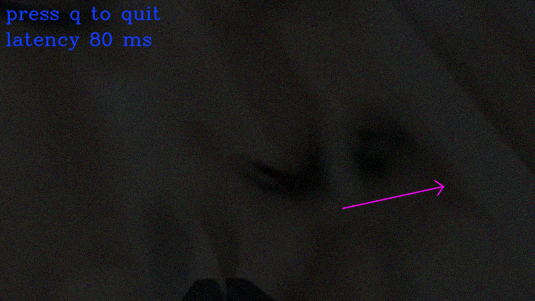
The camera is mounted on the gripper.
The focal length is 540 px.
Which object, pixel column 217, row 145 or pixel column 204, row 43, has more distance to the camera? pixel column 204, row 43
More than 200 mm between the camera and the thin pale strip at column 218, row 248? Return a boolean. true
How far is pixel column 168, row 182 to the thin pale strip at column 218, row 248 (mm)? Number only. 51
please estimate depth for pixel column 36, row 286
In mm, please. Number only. 251
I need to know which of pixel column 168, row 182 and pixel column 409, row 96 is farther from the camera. pixel column 409, row 96
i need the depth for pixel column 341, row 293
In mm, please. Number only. 265
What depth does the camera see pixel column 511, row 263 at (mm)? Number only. 284
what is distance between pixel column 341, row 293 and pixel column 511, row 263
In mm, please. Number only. 87
